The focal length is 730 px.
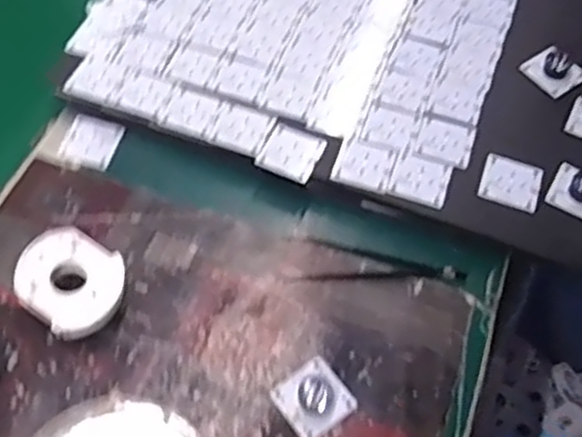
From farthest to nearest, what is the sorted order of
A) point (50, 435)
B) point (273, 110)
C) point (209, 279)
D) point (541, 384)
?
point (541, 384) > point (273, 110) > point (209, 279) > point (50, 435)

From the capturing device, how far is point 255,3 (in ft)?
2.192

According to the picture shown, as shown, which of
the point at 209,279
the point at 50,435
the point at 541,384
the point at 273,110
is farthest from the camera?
the point at 541,384

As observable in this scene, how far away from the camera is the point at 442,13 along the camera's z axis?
2.236 feet

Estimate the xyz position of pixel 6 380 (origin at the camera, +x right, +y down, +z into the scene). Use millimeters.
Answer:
(-192, 110, 497)

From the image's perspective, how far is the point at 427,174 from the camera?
578 mm

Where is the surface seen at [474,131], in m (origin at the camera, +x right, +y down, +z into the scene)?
(0.151, -0.071, 0.602)

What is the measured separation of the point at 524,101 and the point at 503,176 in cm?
9.4

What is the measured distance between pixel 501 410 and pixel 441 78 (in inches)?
31.04

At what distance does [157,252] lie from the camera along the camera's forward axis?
0.558 metres

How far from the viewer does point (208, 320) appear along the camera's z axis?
524mm

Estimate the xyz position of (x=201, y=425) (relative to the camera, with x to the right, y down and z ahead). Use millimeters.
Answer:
(-59, 137, 489)

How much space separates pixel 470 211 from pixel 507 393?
776 mm

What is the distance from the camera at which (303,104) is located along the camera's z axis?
609 millimetres

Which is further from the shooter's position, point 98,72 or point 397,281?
point 98,72

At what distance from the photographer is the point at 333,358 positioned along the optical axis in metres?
0.518

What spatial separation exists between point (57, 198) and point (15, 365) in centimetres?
13.8

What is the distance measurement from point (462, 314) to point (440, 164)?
121mm

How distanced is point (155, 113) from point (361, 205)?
18.4 cm

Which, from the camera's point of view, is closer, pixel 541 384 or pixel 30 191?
pixel 30 191

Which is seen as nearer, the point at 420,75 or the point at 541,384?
the point at 420,75

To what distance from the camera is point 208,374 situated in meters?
0.505

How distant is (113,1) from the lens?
66.9 cm
